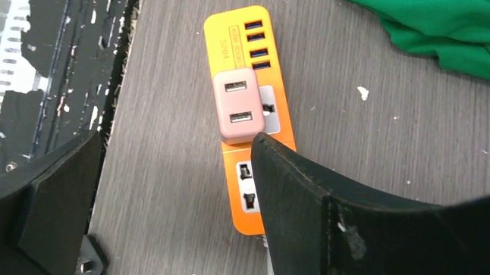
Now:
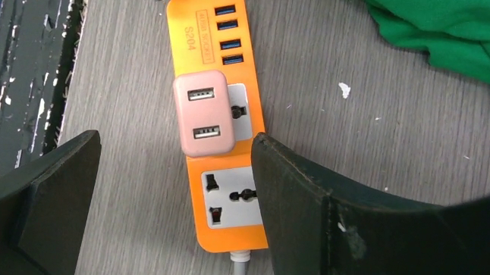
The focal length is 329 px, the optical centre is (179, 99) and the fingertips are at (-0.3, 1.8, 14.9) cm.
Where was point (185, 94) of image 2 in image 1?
[222, 86]
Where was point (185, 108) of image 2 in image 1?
[222, 98]
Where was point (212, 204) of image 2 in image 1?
[246, 191]
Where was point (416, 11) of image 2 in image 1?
[421, 20]
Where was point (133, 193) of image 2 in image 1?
[174, 188]
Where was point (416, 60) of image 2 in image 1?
[428, 66]
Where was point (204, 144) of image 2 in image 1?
[239, 127]
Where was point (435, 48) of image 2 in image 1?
[442, 52]
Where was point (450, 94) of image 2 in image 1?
[463, 94]
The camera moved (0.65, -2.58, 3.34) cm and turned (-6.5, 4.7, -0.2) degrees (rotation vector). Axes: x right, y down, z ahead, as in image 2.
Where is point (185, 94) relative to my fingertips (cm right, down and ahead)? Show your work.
In image 1: (222, 86)
Lens distortion: small
Corrected for the turn = (222, 86) rotated by (6.5, -4.7, 0.2) degrees = (195, 49)
Parallax in y = 49 − 94 = -45 px
Pixels from centre = 49 − 99 = -50 px
Depth = (focal length × move down − pixels from centre × move ahead) / parallax = (329 × (-2.58) − (-50) × 3.34) / (-45) = (-848.82 − (-167)) / (-45) = -681.82 / (-45) = 15.2 cm
Right of the camera = (x − centre x) × depth / focal length = (185 − 179) × 15.2 / 329 = 0.3 cm
Down from the camera = (y − centre y) × depth / focal length = (94 − 99) × 15.2 / 329 = -0.2 cm
From the fingertips = (right, down, depth) − fingertips = (0.3, -0.2, 15.2) − (-0.3, 1.8, 14.9) = (0.6, -2.0, 0.3) cm
Between the fingers? no
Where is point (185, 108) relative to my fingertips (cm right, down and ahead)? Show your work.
In image 1: (222, 98)
Lens distortion: small
Corrected for the turn = (222, 98) rotated by (6.5, -4.7, 0.2) degrees = (195, 61)
Parallax in y = 61 − 108 = -47 px
Pixels from centre = 61 − 99 = -38 px
Depth = (focal length × move down − pixels from centre × move ahead) / parallax = (329 × (-2.58) − (-38) × 3.34) / (-47) = (-848.82 − (-126.92)) / (-47) = -721.9 / (-47) = 15.4 cm
Right of the camera = (x − centre x) × depth / focal length = (185 − 179) × 15.4 / 329 = 0.3 cm
Down from the camera = (y − centre y) × depth / focal length = (108 − 99) × 15.4 / 329 = 0.4 cm
From the fingertips = (right, down, depth) − fingertips = (0.3, 0.4, 15.4) − (-0.3, 1.8, 14.9) = (0.6, -1.4, 0.5) cm
Between the fingers? maybe
